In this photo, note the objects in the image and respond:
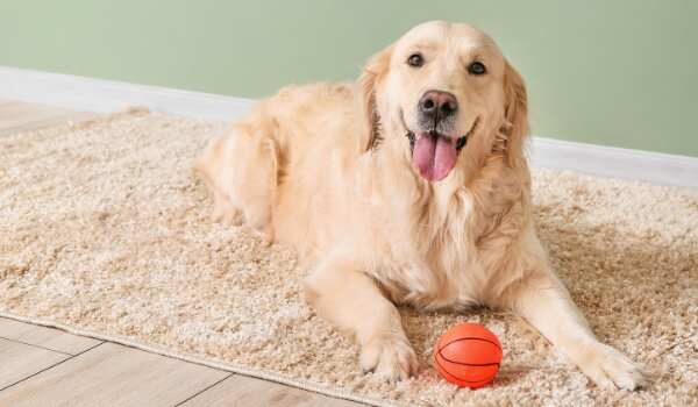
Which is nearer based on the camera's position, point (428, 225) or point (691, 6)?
point (428, 225)

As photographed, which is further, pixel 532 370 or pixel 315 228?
pixel 315 228

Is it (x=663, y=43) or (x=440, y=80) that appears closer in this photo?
(x=440, y=80)

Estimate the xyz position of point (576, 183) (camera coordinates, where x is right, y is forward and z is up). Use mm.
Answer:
(991, 3752, 89)

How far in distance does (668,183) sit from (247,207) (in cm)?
184

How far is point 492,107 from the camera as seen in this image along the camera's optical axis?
7.60ft

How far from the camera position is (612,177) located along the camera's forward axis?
3854mm

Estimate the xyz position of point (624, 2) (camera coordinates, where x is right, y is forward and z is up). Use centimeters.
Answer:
(115, 361, 84)

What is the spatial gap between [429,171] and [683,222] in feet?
4.74

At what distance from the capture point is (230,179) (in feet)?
10.9

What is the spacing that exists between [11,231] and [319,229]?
1.14 meters

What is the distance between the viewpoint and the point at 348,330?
225cm

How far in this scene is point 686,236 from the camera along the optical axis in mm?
3104

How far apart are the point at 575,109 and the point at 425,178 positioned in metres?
1.78

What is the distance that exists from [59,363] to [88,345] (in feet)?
0.33

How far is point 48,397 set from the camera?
1.98 m

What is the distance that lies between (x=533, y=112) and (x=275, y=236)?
149 cm

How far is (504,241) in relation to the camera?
94.3 inches

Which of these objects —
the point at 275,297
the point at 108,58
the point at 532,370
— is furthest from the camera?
the point at 108,58

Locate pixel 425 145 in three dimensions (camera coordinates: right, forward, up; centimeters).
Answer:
(20, 227, 15)

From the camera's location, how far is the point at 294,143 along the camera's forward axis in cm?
317

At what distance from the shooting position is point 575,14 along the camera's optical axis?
12.2 feet

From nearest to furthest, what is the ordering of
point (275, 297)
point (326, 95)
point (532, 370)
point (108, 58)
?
point (532, 370), point (275, 297), point (326, 95), point (108, 58)
